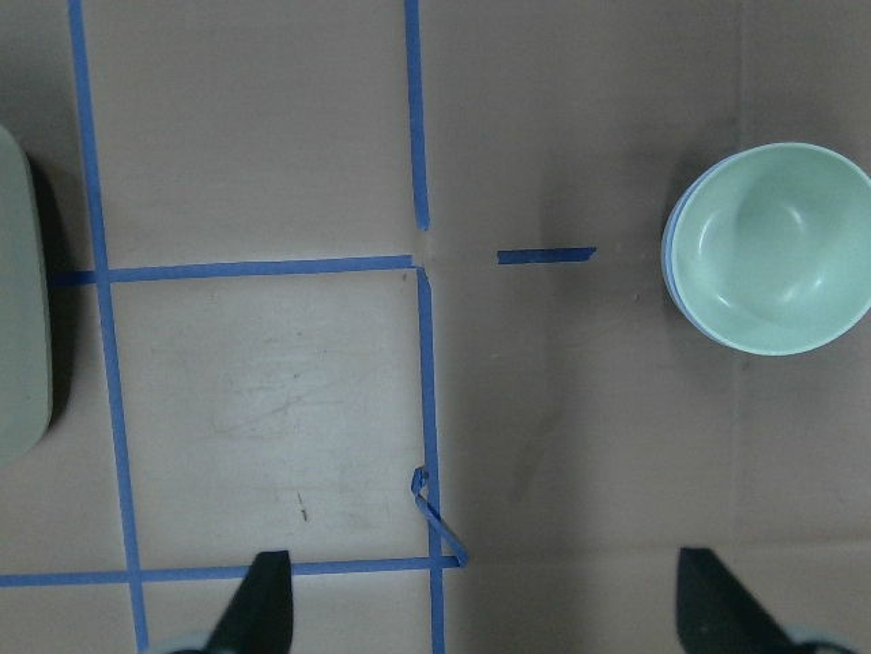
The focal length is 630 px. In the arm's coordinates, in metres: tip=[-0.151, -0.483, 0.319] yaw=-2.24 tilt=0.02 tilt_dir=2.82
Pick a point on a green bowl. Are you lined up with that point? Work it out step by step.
Green bowl: at (773, 247)
Going straight down, the gripper lands at: (452, 352)
Error right in the image: about 0.237 m
Error up in the image: about 0.076 m
Image right, in the arm's axes = (cos(yaw), sin(yaw)) = (cos(-2.24), sin(-2.24)) = (-0.620, -0.784)
Image up, in the arm's axes = (-sin(yaw), cos(yaw)) = (0.784, -0.620)
Move = error right * image right + error up * image up = 0.237 * (-0.620, -0.784) + 0.076 * (0.784, -0.620) = (-0.087, -0.233) m
New position = tip + move = (-0.151, -0.483) + (-0.087, -0.233) = (-0.238, -0.716) m
Distance to move = sqrt((-0.087)^2 + (-0.233)^2) = 0.249 m
Lined up (within 0.02 m)? 0.249 >= 0.02, so no
